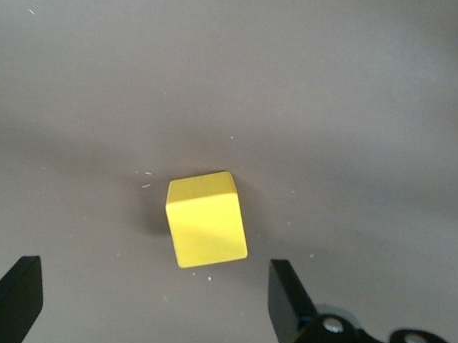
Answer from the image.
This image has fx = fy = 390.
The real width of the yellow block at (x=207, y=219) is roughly 4.9 centimeters.
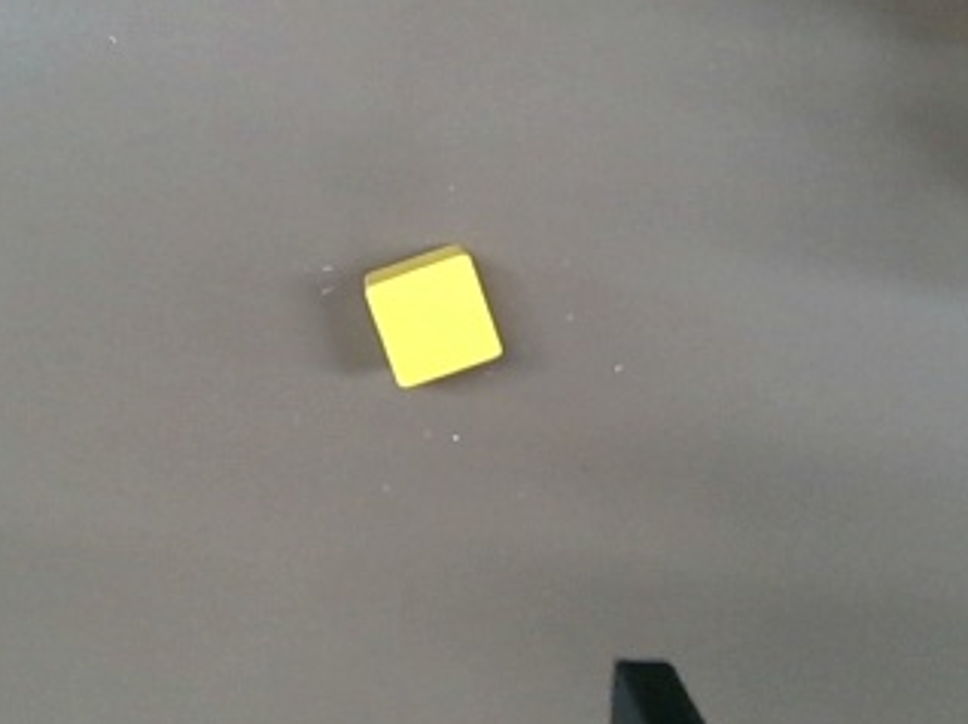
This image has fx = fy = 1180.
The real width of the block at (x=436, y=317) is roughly 5.3 centimeters.
